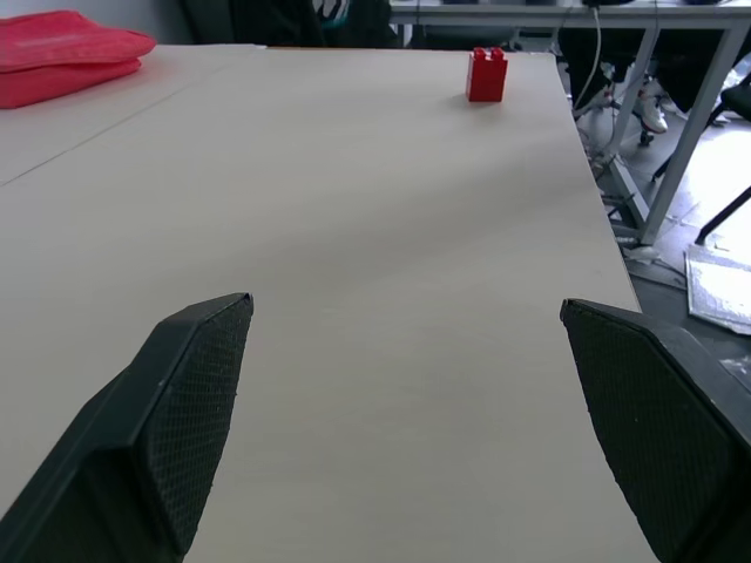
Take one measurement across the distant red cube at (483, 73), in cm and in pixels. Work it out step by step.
Physical size ≈ 3.6 cm
Opposite edges: (468, 72), (505, 76)
Apparent size = √((505 − 468)² + (76 − 72)²) = 37 px
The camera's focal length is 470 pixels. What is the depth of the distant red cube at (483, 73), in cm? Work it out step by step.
Distance = focal length × physical size ÷ apparent size = 470 × 3.6 ÷ 37 = 45.7 cm
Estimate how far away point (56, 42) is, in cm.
53.7
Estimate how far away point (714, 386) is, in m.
0.063
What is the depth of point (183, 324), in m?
0.076
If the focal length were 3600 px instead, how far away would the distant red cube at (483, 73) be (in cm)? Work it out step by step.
Distance = focal length × physical size ÷ apparent size = 3600 × 3.6 ÷ 37 = 350.3 cm
